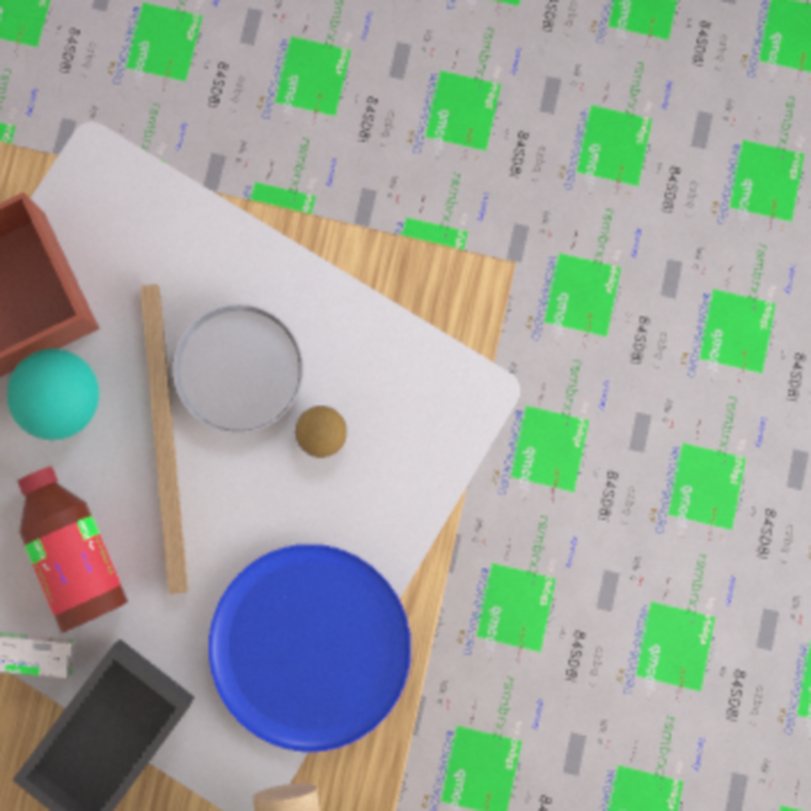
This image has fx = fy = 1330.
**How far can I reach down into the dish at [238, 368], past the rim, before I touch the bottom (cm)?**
2.0

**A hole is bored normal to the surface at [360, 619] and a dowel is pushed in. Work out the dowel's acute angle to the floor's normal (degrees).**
0

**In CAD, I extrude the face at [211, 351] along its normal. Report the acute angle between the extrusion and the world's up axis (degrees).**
0

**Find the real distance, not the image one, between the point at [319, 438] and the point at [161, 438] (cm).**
12.9

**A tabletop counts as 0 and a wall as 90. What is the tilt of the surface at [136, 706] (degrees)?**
0

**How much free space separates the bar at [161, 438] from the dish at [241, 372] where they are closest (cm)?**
0.7

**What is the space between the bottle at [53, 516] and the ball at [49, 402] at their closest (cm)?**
2.0

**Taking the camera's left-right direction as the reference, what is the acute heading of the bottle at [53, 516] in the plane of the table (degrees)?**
65

